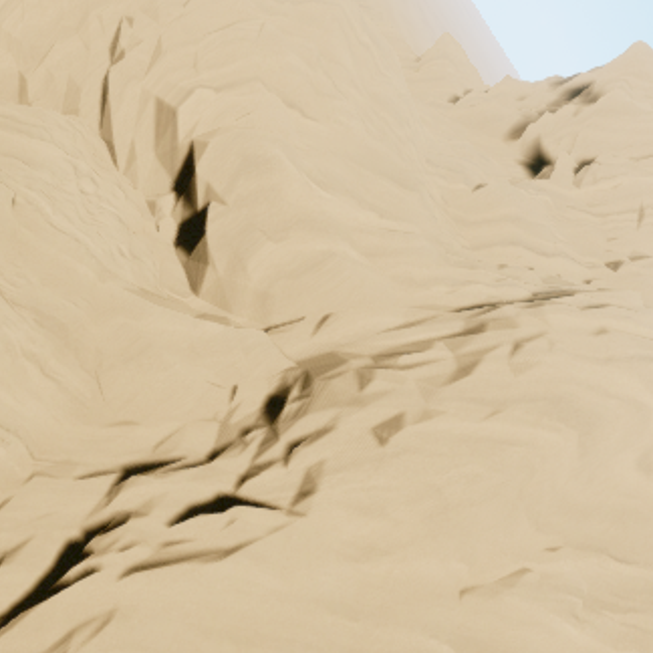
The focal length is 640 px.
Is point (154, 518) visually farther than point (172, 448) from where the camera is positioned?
No

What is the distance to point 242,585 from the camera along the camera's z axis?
1030 centimetres

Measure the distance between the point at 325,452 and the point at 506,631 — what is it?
488 centimetres

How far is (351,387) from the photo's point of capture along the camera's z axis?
42.1 feet

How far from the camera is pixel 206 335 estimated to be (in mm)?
14509

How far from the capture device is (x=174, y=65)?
16.6 m

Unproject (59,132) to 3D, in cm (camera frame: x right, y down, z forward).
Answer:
(-695, -490, 1685)

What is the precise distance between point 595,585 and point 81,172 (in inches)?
594

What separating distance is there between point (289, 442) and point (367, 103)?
986cm

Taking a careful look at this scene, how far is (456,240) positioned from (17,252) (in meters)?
10.5

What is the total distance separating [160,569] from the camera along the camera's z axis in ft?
33.6

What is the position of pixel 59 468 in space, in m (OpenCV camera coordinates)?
(-5.85, 3.10, 13.18)

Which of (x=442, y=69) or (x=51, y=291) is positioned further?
(x=442, y=69)

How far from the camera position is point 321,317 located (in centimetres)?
1540

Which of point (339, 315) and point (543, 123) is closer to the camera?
point (339, 315)

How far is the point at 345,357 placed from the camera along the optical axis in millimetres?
13995

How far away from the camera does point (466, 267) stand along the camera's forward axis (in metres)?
16.2

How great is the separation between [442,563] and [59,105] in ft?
54.9

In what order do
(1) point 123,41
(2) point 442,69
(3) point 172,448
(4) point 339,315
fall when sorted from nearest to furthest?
1. (3) point 172,448
2. (4) point 339,315
3. (1) point 123,41
4. (2) point 442,69

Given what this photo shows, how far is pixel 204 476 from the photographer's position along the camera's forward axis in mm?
12647

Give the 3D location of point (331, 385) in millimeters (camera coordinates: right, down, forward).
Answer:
(45, 1264, 13101)

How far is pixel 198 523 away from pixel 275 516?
1.40 metres

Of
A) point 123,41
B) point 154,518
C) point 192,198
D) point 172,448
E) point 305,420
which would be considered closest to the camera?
point 154,518
